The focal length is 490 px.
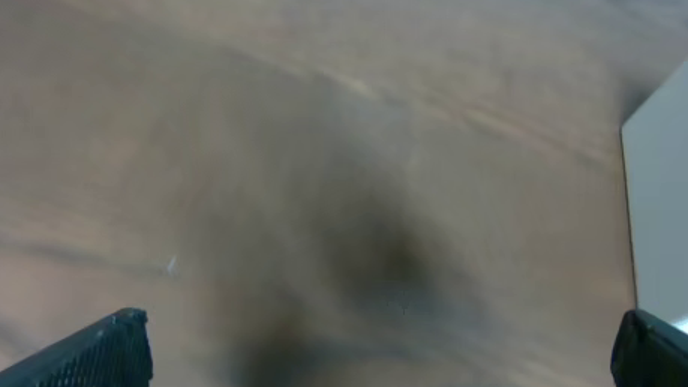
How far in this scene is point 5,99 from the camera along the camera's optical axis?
1.106 feet

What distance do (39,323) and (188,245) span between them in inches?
3.26

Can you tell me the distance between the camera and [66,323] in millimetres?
272

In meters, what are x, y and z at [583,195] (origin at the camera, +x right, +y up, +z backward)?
(0.182, -0.002, -0.358)

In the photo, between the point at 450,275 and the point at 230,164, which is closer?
the point at 450,275

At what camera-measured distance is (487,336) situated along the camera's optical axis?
295mm

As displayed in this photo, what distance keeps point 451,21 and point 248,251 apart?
0.940 ft

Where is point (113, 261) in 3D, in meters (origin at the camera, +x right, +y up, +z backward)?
(-0.132, -0.039, -0.292)

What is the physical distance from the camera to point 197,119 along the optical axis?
0.349 metres

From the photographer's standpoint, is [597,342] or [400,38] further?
[400,38]

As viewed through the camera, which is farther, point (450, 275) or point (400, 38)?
point (400, 38)

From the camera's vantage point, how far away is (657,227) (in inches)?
12.34

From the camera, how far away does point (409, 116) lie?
0.375 metres

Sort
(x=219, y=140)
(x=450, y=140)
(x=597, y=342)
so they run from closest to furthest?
(x=597, y=342)
(x=219, y=140)
(x=450, y=140)

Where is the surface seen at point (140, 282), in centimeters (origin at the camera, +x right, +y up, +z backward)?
(-11.5, -5.0, -28.8)

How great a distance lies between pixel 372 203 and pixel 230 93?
13.5cm

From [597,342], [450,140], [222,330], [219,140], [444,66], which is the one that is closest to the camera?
[222,330]

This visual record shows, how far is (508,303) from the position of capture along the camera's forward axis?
12.10 inches

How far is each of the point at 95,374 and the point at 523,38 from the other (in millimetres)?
450

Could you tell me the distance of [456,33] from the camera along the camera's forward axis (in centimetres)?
43.3

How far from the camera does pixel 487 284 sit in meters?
0.313

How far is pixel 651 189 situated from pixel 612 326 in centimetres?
10.2

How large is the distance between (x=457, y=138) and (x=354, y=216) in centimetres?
10.8
